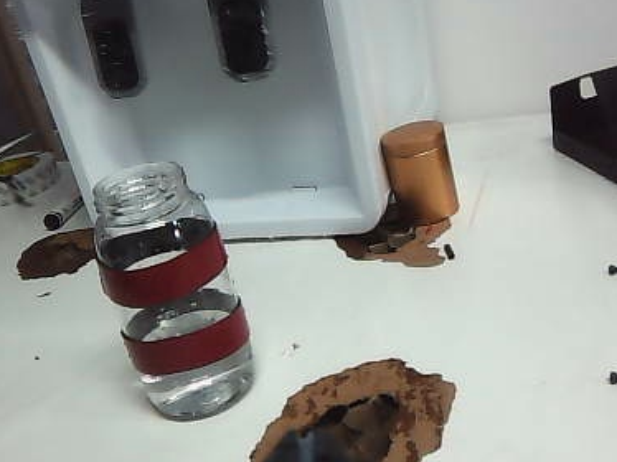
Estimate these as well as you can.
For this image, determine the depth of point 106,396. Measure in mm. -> 431 millimeters.
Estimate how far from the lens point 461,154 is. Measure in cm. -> 66.4 centimeters.
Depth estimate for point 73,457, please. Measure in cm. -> 38.6 centimeters.
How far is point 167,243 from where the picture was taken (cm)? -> 36.0 centimeters.
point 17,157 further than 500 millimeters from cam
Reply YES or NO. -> YES.
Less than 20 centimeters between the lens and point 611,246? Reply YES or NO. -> NO.
